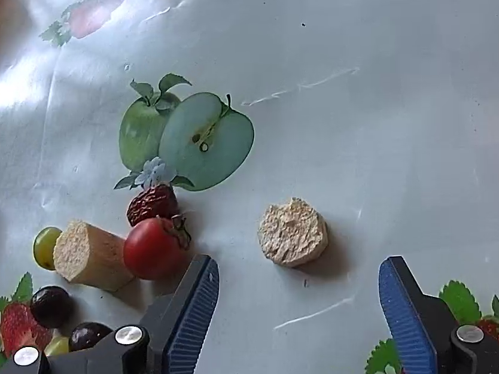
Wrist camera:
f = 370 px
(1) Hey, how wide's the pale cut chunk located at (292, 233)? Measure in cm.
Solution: 3.0 centimetres
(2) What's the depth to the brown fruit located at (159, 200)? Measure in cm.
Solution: 17.9 centimetres
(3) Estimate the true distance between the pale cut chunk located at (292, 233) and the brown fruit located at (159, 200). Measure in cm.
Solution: 7.3 centimetres
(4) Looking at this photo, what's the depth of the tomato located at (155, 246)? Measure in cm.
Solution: 15.9 centimetres
